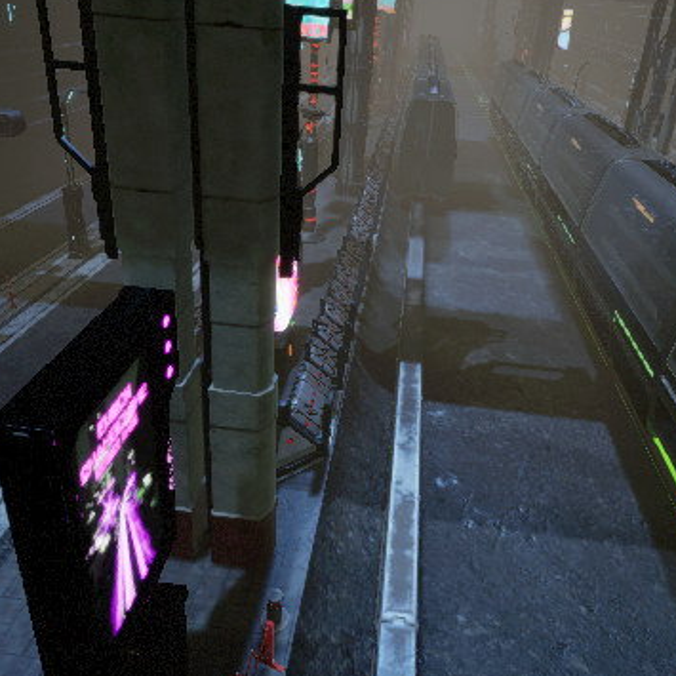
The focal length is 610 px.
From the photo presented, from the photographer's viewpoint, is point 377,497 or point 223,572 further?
point 377,497

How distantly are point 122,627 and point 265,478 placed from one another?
358 centimetres

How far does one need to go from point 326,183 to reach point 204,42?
24.6m

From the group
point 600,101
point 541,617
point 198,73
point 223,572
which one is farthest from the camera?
point 600,101

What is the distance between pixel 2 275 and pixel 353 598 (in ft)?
50.2

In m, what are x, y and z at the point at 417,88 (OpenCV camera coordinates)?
(4.79, -14.84, 34.57)

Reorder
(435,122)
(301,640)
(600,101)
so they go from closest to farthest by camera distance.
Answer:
(301,640) < (435,122) < (600,101)

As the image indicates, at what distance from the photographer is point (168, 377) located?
6700 mm

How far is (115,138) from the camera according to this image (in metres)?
7.36

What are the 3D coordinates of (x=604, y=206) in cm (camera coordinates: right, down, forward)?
(895, -443, 1962)

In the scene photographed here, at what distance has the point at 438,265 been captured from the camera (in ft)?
83.0

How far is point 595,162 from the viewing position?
71.2ft

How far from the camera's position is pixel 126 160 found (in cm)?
749

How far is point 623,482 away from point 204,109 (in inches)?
512

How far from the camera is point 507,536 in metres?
13.2

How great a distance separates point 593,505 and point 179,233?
11.2 m

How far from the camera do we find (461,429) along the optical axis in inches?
637

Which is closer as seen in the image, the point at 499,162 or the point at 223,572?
the point at 223,572

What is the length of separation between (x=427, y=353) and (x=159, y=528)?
1298cm

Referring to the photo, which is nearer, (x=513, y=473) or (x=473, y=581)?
(x=473, y=581)

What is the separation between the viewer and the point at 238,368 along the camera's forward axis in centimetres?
891

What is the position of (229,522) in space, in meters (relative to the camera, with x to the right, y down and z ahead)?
(-1.73, 2.95, 10.37)

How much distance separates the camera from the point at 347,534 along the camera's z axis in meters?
12.6
